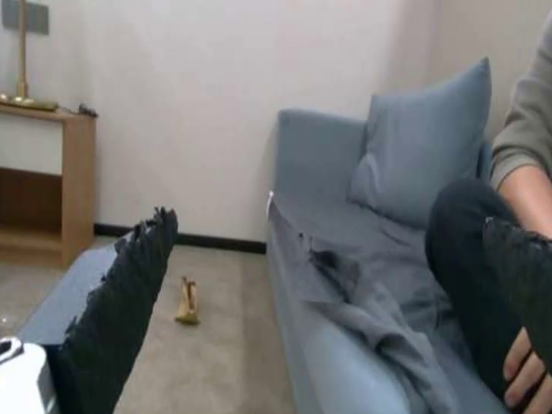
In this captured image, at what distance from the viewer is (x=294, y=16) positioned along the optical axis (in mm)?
1842

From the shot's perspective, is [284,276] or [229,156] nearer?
[284,276]

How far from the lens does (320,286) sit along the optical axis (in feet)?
2.381

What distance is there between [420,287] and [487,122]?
72.5 centimetres

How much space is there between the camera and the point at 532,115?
0.650 m

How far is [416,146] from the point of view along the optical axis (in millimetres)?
1407

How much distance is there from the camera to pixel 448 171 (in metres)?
1.281

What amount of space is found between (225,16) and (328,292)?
1.422 metres

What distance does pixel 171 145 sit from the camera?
73.38 inches

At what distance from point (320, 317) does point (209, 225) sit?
134.8 cm

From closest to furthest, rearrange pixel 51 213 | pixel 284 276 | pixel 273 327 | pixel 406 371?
1. pixel 406 371
2. pixel 284 276
3. pixel 273 327
4. pixel 51 213

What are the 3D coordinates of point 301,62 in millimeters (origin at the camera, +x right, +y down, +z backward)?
(130, -544, -1877)

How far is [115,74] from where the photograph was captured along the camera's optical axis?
180.0cm

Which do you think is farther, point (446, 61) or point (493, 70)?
point (446, 61)

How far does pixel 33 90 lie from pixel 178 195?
722 mm

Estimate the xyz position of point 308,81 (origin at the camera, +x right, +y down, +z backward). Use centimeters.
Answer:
(17.0, -47.8, -189.3)

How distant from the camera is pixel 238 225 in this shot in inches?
76.76

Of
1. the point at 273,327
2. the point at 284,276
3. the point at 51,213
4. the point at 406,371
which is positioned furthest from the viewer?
the point at 51,213

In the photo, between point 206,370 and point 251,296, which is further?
point 251,296

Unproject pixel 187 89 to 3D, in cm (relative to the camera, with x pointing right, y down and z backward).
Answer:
(-42.3, -42.8, -184.2)

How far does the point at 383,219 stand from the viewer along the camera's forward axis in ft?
4.675

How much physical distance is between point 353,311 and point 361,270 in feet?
0.317

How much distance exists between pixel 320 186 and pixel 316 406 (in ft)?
4.005
